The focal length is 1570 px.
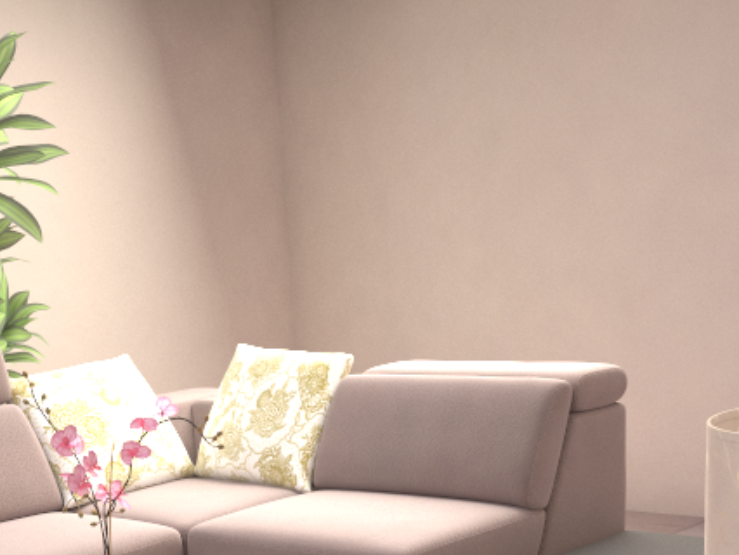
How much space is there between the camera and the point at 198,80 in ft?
21.8

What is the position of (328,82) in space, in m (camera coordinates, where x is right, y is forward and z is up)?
(-0.17, 6.79, 0.73)

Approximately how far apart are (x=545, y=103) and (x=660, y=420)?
1.19 meters

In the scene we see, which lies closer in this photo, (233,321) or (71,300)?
(71,300)

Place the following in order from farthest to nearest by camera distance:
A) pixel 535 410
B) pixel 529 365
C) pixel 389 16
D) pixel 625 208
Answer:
pixel 389 16, pixel 625 208, pixel 529 365, pixel 535 410

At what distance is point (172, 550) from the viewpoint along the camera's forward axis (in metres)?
4.28

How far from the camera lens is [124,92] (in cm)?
636

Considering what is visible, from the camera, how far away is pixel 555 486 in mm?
4304

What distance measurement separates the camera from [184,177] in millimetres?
6578

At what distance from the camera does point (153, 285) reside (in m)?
6.43

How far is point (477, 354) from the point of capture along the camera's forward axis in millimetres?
6381

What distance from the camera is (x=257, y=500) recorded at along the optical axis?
4.59 metres

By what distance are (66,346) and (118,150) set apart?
76cm

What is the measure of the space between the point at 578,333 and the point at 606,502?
1.65 meters

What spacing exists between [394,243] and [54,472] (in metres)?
2.28

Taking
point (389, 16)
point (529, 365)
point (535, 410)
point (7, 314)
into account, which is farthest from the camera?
point (389, 16)

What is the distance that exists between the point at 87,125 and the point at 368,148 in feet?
3.71

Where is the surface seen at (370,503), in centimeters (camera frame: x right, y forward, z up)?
(1, 433, -59)

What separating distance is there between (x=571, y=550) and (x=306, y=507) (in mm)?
737

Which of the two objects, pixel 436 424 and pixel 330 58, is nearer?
pixel 436 424

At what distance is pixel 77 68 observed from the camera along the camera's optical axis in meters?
6.20

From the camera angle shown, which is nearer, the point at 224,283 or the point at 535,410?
the point at 535,410

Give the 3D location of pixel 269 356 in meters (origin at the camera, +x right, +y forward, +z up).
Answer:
(-0.30, 4.98, -0.23)
